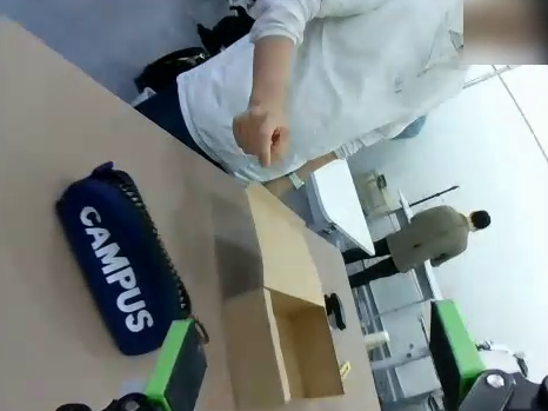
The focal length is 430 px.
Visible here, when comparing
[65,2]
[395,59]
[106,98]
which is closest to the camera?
[106,98]

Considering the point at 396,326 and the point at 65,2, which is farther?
the point at 396,326

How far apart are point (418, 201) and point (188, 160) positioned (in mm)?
4108

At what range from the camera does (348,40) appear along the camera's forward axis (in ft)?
2.62

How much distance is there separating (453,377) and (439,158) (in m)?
4.79

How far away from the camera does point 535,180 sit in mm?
3905

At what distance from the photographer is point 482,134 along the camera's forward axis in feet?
14.21

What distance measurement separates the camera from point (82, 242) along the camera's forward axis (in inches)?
17.36

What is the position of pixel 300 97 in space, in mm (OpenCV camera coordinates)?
(52, -221, 853)

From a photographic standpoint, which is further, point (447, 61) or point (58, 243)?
point (447, 61)

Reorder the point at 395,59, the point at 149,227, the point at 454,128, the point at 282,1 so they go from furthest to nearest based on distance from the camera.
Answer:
the point at 454,128 → the point at 395,59 → the point at 282,1 → the point at 149,227

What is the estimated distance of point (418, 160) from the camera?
4623 mm

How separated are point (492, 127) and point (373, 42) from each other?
4.20 meters

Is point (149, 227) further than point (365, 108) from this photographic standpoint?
No

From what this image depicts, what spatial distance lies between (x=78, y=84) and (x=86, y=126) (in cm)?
6.8

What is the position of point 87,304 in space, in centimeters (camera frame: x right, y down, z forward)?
(-21.1, 11.1, 44.2)

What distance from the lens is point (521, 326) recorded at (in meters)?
3.56

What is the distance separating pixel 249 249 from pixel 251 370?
0.946 feet

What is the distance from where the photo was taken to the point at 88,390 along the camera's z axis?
392mm

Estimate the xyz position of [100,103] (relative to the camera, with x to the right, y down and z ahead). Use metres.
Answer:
(-0.259, -0.149, 0.586)

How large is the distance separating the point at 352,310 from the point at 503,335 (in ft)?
10.63

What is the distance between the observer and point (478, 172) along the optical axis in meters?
4.25

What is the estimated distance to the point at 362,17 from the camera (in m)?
0.78
